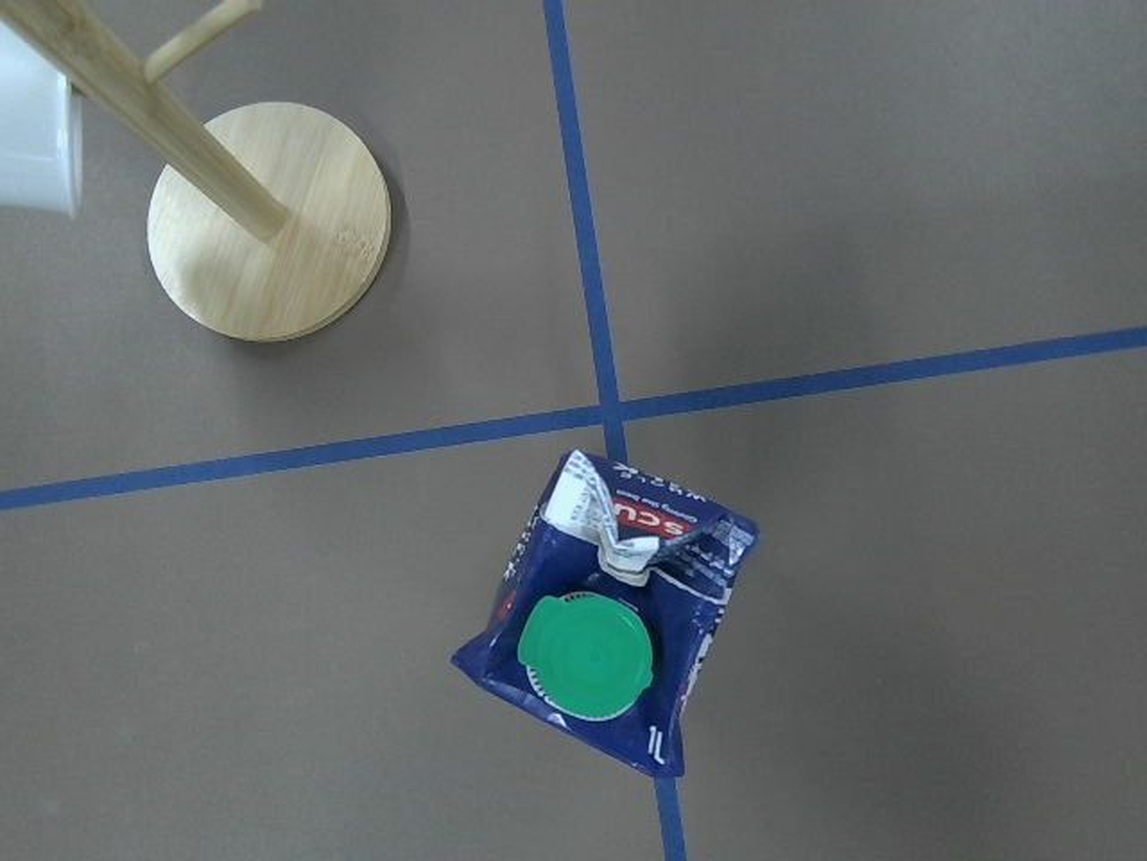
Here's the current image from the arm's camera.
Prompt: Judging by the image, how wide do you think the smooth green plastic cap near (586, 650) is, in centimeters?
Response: 3.4 cm

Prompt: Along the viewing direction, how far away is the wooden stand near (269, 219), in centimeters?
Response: 41.7 cm

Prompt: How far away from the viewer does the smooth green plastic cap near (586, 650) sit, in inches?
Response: 8.5 in

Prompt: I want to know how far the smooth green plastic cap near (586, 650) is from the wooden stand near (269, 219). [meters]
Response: 0.302 m

